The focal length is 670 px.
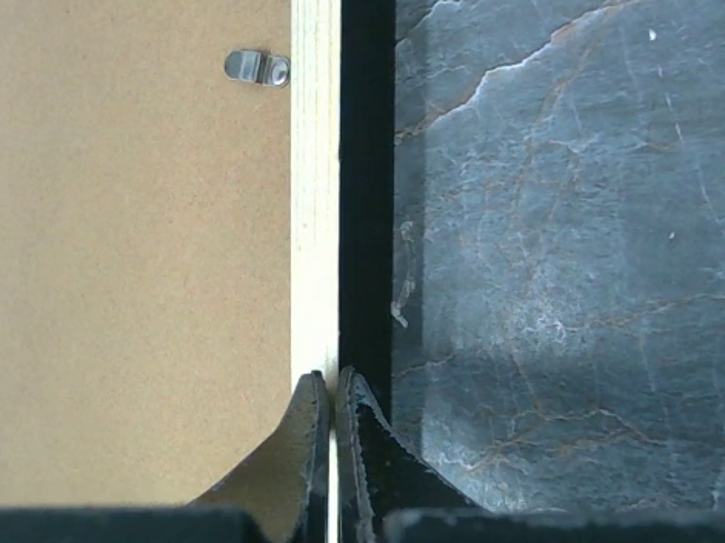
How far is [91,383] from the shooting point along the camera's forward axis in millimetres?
231

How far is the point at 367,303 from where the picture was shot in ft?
0.517

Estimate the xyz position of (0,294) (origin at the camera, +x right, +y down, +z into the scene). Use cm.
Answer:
(-15.1, 1.0, 27.3)

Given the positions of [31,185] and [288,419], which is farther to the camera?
[31,185]

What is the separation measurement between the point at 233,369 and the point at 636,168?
0.379 feet

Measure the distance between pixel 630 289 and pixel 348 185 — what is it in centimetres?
6.4

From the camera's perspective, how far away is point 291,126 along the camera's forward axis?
156 mm

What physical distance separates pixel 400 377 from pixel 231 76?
0.304ft

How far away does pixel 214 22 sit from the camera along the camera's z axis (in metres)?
0.187

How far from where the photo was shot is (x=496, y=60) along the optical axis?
0.482 feet

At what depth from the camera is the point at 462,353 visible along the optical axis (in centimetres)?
15.2

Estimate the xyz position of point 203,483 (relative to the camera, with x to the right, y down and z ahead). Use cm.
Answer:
(-4.8, 6.4, 19.5)

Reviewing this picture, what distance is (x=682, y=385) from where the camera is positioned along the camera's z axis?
12.4cm

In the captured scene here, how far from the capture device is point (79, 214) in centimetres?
23.2

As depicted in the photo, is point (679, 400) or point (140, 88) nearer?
point (679, 400)

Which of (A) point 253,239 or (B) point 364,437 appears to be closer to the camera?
(B) point 364,437

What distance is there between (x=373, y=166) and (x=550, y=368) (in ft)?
0.200

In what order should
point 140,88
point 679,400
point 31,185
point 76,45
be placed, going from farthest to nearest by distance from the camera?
point 31,185, point 76,45, point 140,88, point 679,400

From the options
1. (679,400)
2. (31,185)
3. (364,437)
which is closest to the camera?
(364,437)

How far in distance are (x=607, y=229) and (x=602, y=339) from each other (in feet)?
0.071

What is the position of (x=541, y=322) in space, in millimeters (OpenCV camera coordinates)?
(37, 11, 141)

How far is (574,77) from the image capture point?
0.448 ft

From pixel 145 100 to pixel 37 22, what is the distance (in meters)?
0.078
